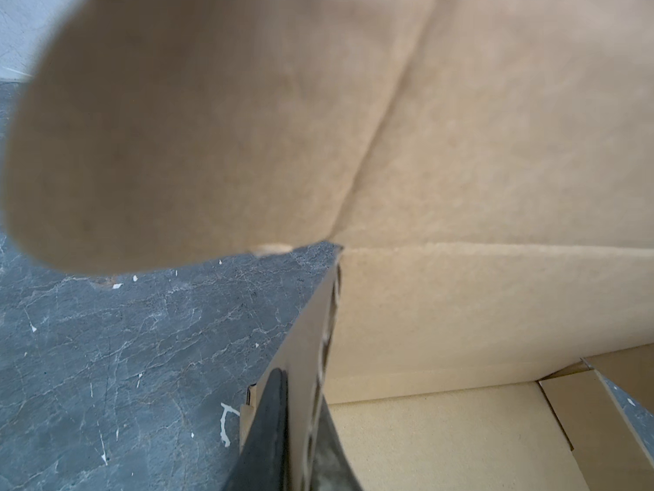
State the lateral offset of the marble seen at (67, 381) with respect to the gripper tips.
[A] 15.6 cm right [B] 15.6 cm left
[B] 15.6 cm left
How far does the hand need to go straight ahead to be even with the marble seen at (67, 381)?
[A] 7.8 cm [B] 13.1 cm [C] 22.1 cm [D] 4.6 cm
[A] 7.8 cm
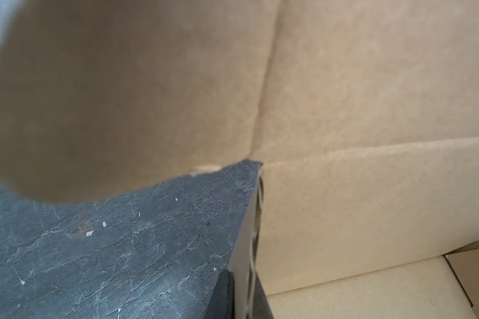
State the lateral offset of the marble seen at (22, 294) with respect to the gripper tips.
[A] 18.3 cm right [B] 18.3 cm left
[B] 18.3 cm left
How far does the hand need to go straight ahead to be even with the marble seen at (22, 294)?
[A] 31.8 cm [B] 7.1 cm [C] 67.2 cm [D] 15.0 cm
[B] 7.1 cm
